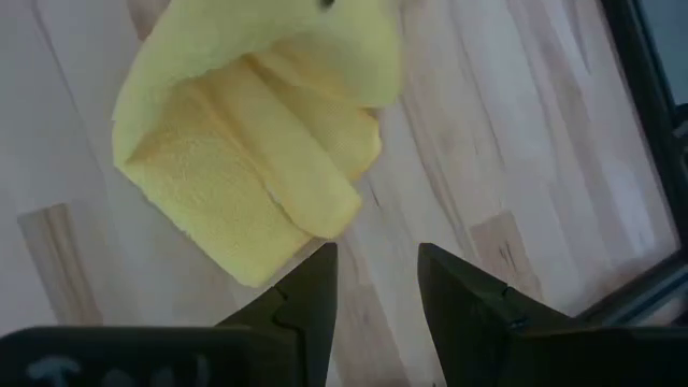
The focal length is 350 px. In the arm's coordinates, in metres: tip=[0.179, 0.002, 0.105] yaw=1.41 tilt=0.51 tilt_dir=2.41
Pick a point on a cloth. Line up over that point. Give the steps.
Cloth: at (253, 140)
Spot straight below the gripper: (311, 235)
Offset right in the picture ≈ -0.036 m
Offset up in the picture ≈ 0.057 m
Picture right, in the arm's axes = (cos(yaw), sin(yaw)) = (cos(1.41), sin(1.41)) = (0.160, 0.987)
Picture up, in the arm's axes = (-sin(yaw), cos(yaw)) = (-0.987, 0.160)
Move = offset right × picture right + offset up × picture up = -0.036 × (0.160, 0.987) + 0.057 × (-0.987, 0.160) = (-0.062, -0.026) m
New position = tip + move = (0.179, 0.002) + (-0.062, -0.026) = (0.117, -0.024) m
Distance to move = √((-0.062)² + (-0.026)²) = 0.067 m
Lined up to begin with (within 0.02 m)? 0.067 ≥ 0.02, so no
